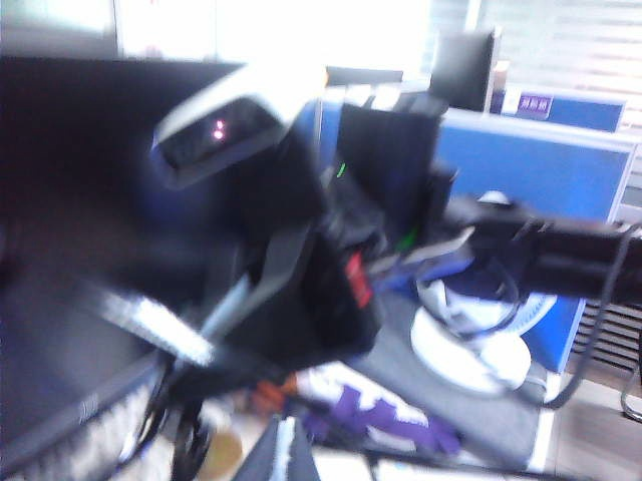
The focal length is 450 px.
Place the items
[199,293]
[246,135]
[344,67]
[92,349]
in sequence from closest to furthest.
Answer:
[246,135], [92,349], [199,293], [344,67]

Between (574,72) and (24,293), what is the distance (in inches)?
85.38

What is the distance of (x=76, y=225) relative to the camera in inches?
16.52

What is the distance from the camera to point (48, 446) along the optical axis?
58.5 cm

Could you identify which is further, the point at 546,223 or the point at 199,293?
the point at 199,293

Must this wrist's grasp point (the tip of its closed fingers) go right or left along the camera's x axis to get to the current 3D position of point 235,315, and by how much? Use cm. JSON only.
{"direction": "left", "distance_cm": 2.7}

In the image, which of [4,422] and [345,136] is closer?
[345,136]

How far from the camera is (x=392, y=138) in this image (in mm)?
259

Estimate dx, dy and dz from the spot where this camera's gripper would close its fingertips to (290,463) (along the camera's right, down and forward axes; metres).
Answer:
(0.002, 0.002, -0.013)

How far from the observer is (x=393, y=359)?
783mm

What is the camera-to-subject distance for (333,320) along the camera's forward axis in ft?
0.657

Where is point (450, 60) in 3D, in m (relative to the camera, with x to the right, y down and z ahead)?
(0.282, -0.421, 1.063)

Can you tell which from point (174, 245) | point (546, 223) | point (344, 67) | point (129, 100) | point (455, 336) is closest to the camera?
point (546, 223)

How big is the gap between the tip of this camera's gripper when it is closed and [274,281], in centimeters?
9.8

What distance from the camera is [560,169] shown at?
78.7 cm

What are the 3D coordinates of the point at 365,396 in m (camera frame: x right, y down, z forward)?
(0.056, 0.241, 0.708)

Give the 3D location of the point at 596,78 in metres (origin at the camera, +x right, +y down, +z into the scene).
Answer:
(1.116, -0.683, 1.914)

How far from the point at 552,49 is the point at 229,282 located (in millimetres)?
2187

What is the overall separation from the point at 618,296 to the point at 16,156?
442mm

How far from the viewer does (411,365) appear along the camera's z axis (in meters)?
0.783

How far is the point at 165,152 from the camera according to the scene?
21.6cm

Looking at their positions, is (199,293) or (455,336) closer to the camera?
(199,293)

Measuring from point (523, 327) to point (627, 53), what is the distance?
1.674 meters

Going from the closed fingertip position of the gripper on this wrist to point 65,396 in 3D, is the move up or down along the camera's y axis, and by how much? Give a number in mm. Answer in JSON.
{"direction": "down", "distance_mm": 119}

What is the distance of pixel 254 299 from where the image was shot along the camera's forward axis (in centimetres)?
18.3

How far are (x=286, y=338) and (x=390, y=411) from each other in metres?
0.556

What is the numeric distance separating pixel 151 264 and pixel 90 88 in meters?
0.200
